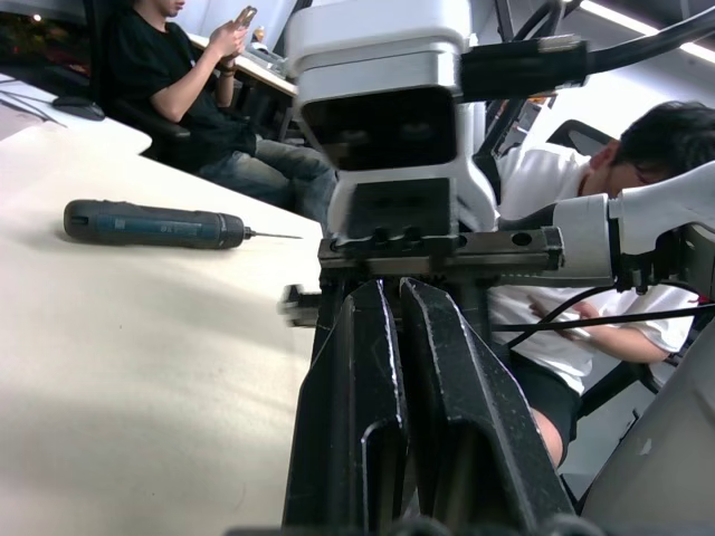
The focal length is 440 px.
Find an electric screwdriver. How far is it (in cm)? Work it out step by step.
Location: (152, 223)
Endpoints: (181, 246), (182, 209)
Apparent size = sqrt((182 - 181)^2 + (246 - 209)^2) = 37 px
True size ≈ 3.7 cm
Depth = focal length * true size / apparent size = 440 * 3.7 / 37 = 44.0 cm
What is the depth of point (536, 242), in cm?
13.3
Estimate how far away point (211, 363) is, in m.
0.333
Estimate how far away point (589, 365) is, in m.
0.982
